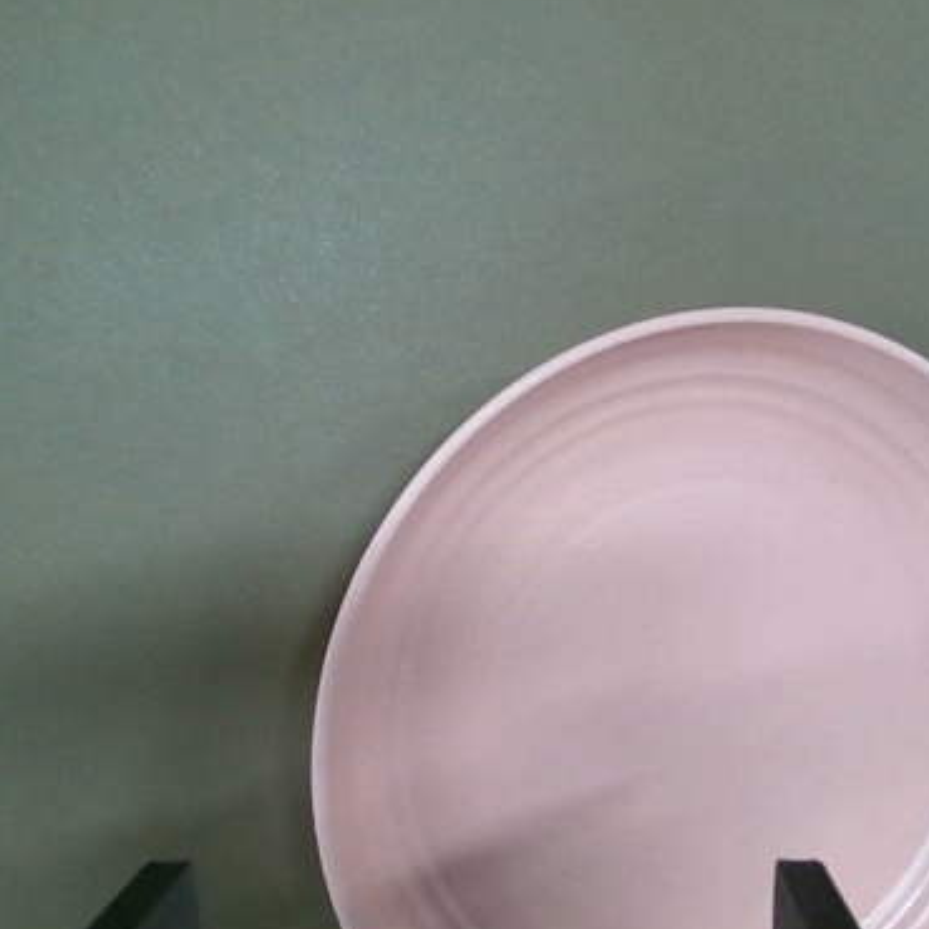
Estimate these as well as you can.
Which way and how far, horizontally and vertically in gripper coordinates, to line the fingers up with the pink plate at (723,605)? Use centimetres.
5.4 to the right and 3.2 up
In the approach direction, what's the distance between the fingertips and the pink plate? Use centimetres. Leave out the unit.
8.2
